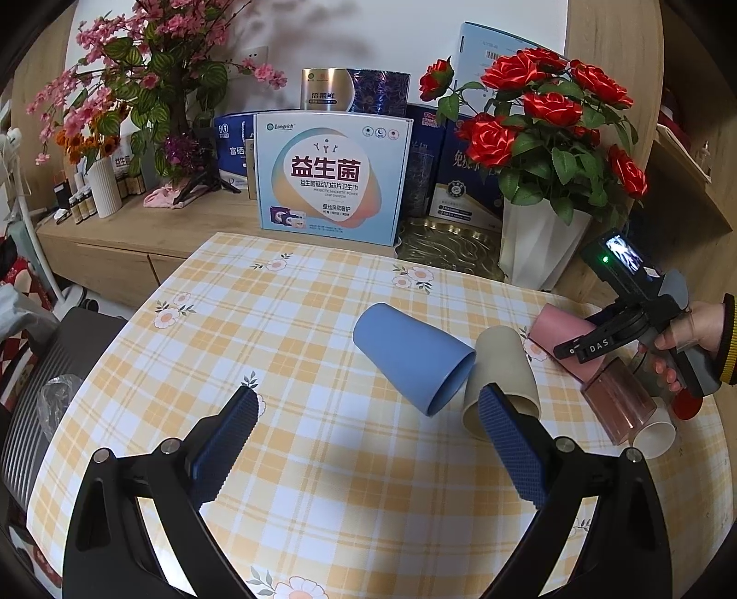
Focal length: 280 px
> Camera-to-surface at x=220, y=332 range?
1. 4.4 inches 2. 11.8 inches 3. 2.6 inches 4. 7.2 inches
2.
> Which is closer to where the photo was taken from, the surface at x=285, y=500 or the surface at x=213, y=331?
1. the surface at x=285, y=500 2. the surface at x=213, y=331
1.
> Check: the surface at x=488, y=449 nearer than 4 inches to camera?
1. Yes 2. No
2.
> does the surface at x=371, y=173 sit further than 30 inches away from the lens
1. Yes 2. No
2.
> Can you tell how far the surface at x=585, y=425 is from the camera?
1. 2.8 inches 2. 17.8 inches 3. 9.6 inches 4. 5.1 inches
3.
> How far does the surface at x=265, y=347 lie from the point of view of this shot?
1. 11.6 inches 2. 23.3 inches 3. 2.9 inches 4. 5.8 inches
1.
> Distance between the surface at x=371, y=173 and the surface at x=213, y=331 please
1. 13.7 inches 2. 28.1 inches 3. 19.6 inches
1.
